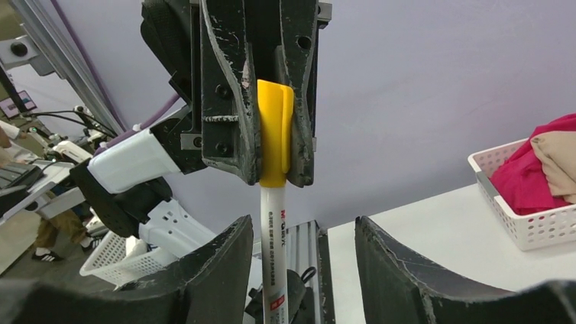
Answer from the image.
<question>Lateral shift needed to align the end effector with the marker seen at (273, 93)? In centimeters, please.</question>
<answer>Left by 1.1 cm</answer>
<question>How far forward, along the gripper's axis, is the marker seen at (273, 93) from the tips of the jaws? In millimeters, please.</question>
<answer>Approx. 23 mm</answer>
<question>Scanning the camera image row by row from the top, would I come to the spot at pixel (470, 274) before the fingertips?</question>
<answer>No</answer>
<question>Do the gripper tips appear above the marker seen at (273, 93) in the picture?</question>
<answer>No</answer>
